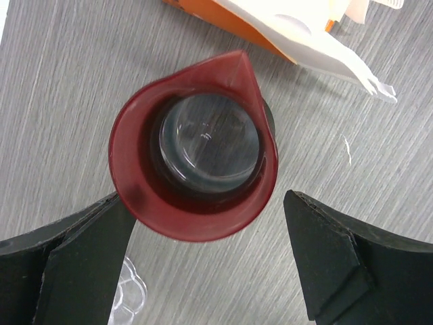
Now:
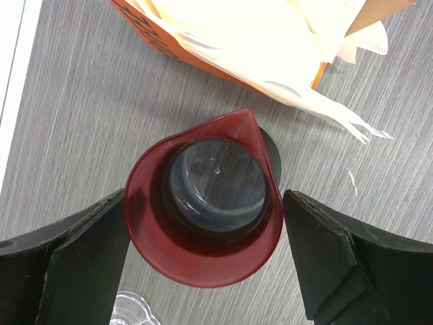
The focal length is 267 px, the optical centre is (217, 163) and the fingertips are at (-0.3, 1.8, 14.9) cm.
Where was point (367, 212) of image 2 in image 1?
[358, 182]
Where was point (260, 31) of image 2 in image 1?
out of view
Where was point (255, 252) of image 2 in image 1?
[244, 210]
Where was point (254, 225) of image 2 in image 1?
[245, 187]
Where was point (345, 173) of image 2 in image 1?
[341, 141]
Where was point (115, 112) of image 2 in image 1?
[105, 62]
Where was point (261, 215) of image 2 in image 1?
[252, 177]
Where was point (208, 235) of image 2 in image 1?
[198, 195]
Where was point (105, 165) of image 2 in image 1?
[93, 119]
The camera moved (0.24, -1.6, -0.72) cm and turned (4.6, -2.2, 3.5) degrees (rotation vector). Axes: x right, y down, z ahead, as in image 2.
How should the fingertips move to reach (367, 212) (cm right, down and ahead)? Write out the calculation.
Match in image 1: (358, 182)
Lens distortion: small
With the camera's turn undone = (358, 182) rotated by (-4.6, 2.2, -3.5) degrees = (374, 195)
Shift in y = 195 - 212 = -17 px
Pixels from centre = 195 - 163 = 32 px
Depth = (focal length * move down - pixels from centre * move ahead) / shift = (267 * (-1.6) - 32 * (-0.72)) / (-17) = (-427.2 - (-23.04)) / (-17) = -404.16 / (-17) = 23.8 cm
Right of the camera = (x - centre x) * depth / focal length = (367 - 217) * 23.8 / 267 = 13.4 cm
Down from the camera = (y - centre y) * depth / focal length = (212 - 163) * 23.8 / 267 = 4.4 cm
From the fingertips = (right, down, depth) - fingertips = (13.4, 4.4, 23.8) - (-0.3, 1.8, 14.9) = (13.7, 2.6, 8.9) cm
Between the fingers? no
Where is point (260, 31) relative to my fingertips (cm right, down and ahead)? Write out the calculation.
Match in image 1: out of view, so can't triangulate
Depth by eye ≈ 13.2 cm
Right of the camera = (x - centre x) * depth / focal length = (260 - 217) * 13.2 / 267 = 2.1 cm
Down from the camera = (y - centre y) * depth / focal length = (31 - 163) * 13.2 / 267 = -6.5 cm
From the fingertips = (right, down, depth) - fingertips = (2.1, -6.5, 13.2) - (-0.3, 1.8, 14.9) = (2.4, -8.3, -1.7) cm
Between the fingers? no
